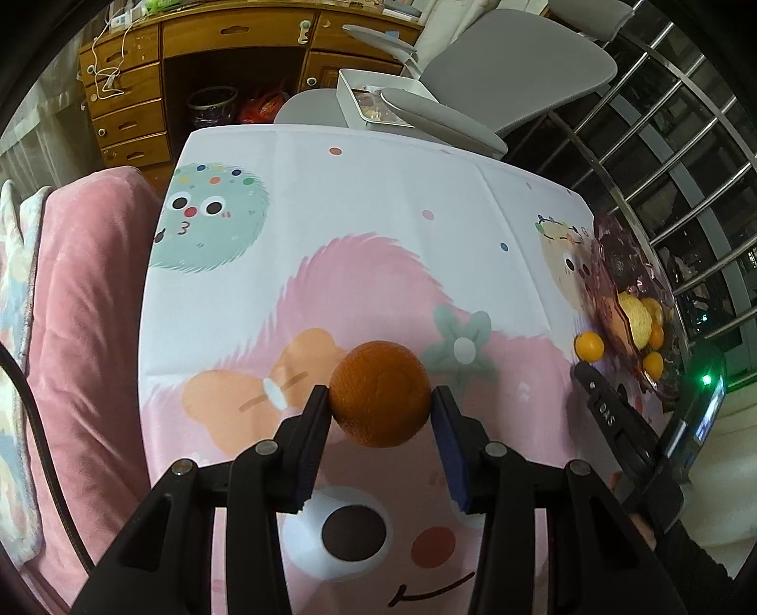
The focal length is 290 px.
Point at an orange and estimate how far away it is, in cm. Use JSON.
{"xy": [380, 394], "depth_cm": 10.0}
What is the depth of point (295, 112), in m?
0.56
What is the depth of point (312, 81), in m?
0.71
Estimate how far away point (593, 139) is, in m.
0.46
